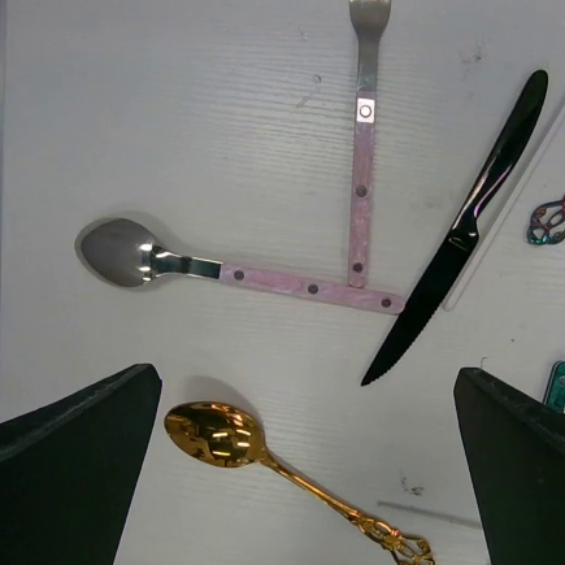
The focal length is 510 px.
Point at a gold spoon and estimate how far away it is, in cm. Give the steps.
Pixel: (216, 435)
Opposite edges: (172, 409), (431, 547)
Size in the image = √((431 - 172)² + (547 - 409)²) = 293 px
Real size ≈ 19.4 cm
Distance from the camera = focal length × real size / size in the image = 510 × 19.4 / 293 = 33.8 cm
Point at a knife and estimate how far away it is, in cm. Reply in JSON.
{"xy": [465, 234], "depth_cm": 31.1}
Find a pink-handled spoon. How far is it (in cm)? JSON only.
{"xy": [238, 276], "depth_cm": 31.9}
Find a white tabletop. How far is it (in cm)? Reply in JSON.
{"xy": [172, 117], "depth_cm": 31.0}
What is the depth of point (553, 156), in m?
0.306
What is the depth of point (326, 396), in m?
0.329
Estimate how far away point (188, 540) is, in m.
0.346
